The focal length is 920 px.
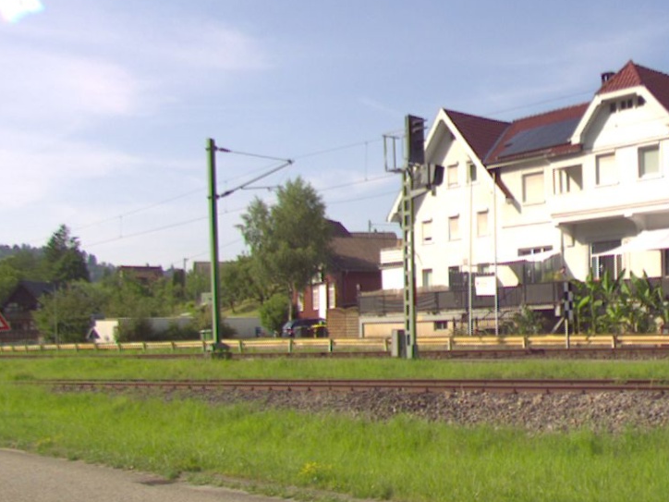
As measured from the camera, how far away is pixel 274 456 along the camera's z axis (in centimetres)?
1298

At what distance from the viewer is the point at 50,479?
12.8 metres

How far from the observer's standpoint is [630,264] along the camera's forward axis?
128ft

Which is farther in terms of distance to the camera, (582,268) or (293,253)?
(293,253)

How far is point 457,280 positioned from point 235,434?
29776 millimetres

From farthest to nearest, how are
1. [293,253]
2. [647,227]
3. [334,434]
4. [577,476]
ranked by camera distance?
[293,253] → [647,227] → [334,434] → [577,476]

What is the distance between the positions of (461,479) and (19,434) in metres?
11.3

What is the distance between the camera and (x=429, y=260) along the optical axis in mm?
51018

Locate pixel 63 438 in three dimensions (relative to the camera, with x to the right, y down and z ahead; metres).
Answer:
(-4.59, 3.20, 17.10)

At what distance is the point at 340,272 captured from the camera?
6827 cm

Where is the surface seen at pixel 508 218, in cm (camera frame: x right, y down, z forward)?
(859, -164, 4544)

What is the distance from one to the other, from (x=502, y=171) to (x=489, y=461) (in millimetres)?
37051

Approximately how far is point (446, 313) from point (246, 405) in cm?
2695

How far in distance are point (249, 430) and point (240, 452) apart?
3.53m

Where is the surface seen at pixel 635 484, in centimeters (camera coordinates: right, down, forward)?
(282, 214, 827)

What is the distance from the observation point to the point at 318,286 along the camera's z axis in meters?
68.0

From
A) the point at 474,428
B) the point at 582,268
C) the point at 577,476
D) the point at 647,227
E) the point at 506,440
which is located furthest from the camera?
the point at 582,268

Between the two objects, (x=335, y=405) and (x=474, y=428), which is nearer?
(x=474, y=428)

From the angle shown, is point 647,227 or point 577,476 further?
point 647,227

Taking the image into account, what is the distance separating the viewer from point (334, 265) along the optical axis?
6925 centimetres

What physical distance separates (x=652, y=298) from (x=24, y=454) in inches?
981

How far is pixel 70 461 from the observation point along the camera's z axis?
14.8 meters

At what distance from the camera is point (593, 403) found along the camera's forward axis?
12.5 metres
